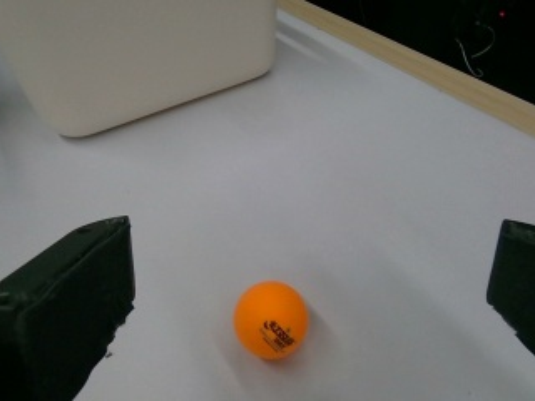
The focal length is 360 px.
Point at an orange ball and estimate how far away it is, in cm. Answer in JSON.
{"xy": [270, 309], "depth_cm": 17.8}
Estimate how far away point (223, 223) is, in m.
0.264
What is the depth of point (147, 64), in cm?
31.1
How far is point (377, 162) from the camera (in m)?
0.303
